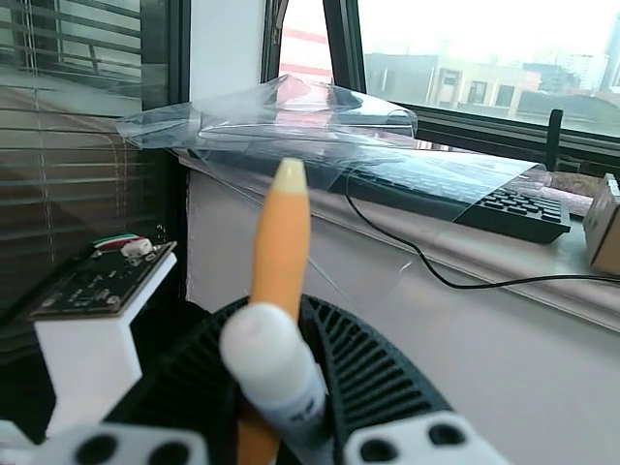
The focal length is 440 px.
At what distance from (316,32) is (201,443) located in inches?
34.13

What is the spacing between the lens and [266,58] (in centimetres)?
81.6

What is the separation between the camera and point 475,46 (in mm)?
752

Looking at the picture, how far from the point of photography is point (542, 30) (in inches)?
27.10

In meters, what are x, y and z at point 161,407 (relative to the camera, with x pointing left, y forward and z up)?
(0.029, 0.087, -0.036)

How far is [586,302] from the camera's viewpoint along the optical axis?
14.38 inches

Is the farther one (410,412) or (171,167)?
(171,167)

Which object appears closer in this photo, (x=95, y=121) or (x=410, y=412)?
(x=410, y=412)

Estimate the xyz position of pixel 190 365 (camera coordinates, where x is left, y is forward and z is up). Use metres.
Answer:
(0.026, 0.098, -0.031)

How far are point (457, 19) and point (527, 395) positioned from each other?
24.27 inches

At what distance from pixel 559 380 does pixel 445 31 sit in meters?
0.61

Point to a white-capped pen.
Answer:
(275,373)

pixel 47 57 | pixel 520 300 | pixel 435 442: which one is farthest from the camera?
pixel 47 57

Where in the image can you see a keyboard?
[455, 193]

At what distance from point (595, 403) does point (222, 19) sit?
745mm

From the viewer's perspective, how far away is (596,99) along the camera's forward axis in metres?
0.67

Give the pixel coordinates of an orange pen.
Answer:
[281,242]

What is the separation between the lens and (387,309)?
49.6cm

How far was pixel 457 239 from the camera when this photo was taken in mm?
429

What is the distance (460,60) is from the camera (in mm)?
772
